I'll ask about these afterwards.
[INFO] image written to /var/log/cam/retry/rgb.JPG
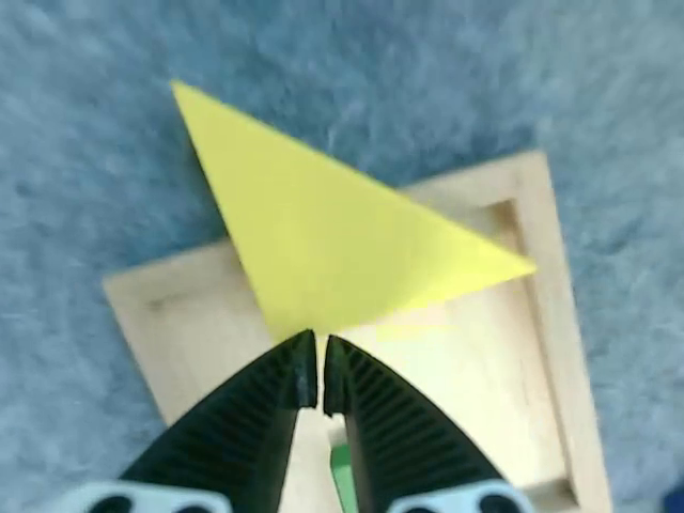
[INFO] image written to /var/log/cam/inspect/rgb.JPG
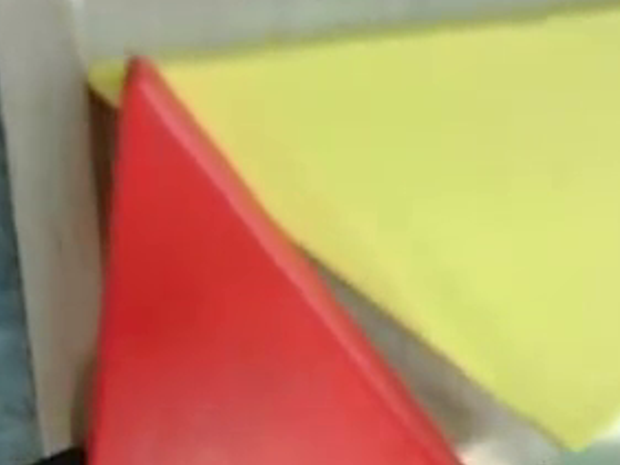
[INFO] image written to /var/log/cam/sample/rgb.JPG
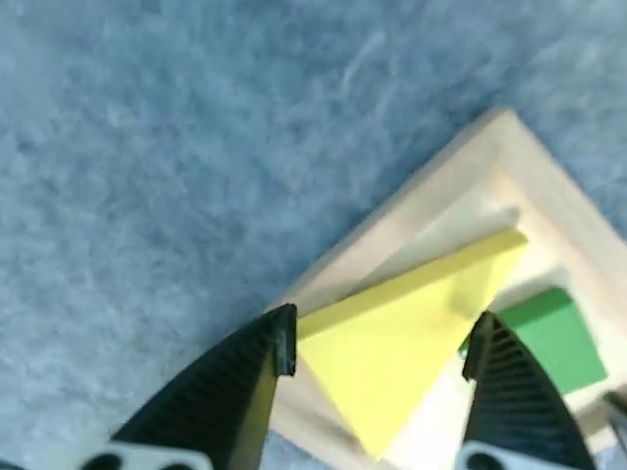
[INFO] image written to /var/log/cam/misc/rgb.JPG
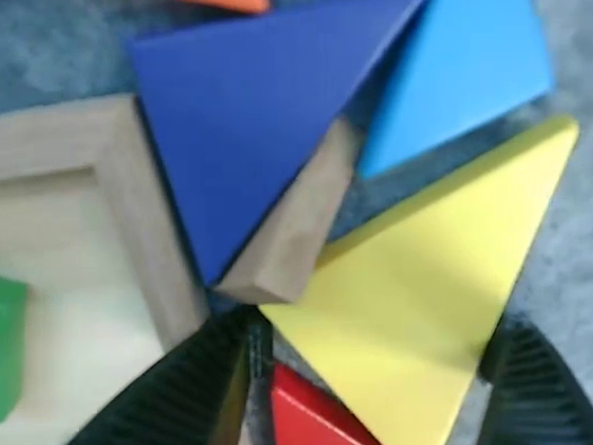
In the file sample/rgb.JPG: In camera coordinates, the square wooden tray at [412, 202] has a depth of 4 inches.
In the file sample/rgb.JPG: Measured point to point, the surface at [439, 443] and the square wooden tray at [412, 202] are 4 inches apart.
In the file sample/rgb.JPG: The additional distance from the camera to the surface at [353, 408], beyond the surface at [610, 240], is 1 inch.
